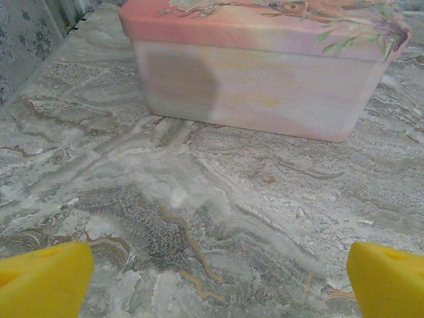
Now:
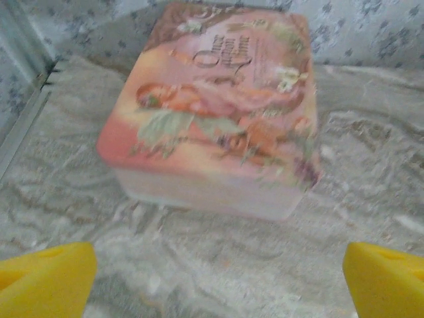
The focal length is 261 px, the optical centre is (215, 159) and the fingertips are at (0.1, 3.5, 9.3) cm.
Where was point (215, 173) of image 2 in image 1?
[267, 30]
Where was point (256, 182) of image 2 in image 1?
[320, 42]
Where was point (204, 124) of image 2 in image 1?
out of view
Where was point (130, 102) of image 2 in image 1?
out of view
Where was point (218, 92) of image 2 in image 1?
out of view
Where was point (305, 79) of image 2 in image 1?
out of view
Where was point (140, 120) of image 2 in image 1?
out of view
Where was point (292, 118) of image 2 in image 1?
out of view
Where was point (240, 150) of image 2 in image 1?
[298, 12]
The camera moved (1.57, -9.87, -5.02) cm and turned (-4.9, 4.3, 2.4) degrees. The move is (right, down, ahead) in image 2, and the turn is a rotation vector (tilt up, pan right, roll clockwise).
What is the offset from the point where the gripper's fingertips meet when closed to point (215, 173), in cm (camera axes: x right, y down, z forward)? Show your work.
In image 1: (267, 30)
Lens distortion: small
With the camera's turn undone = (267, 30) rotated by (4.9, -4.3, -2.4) degrees = (243, 1)
Disparity in y = 1 - 173 = -172 px
Pixels from centre = 1 - 159 = -158 px
Depth = (focal length * move down - pixels from centre * move ahead) / disparity = (261 * (-9.87) - (-158) * (-5.02)) / (-172) = (-2576.07 - 793.16) / (-172) = -3369.23 / (-172) = 19.6 cm
Right of the camera = (x - centre x) * depth / focal length = (215 - 215) * 19.6 / 261 = 0.0 cm
Down from the camera = (y - centre y) * depth / focal length = (173 - 159) * 19.6 / 261 = 1.1 cm
Offset = (right, down, depth) - fingertips = (0.0, 1.1, 19.6) - (0.1, 3.5, 9.3) = (-0.1, -2.4, 10.3) cm
Would closing now pinch that exact spot? no
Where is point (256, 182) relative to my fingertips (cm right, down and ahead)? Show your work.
In image 1: (320, 42)
Lens distortion: small
With the camera's turn undone = (320, 42) rotated by (4.9, -4.3, -2.4) degrees = (296, 14)
Disparity in y = 14 - 182 = -168 px
Pixels from centre = 14 - 159 = -145 px
Depth = (focal length * move down - pixels from centre * move ahead) / disparity = (261 * (-9.87) - (-145) * (-5.02)) / (-168) = (-2576.07 - 727.9) / (-168) = -3303.97 / (-168) = 19.7 cm
Right of the camera = (x - centre x) * depth / focal length = (256 - 215) * 19.7 / 261 = 3.1 cm
Down from the camera = (y - centre y) * depth / focal length = (182 - 159) * 19.7 / 261 = 1.7 cm
Offset = (right, down, depth) - fingertips = (3.1, 1.7, 19.7) - (0.1, 3.5, 9.3) = (3.0, -1.8, 10.4) cm
Would closing now pinch that exact spot? no
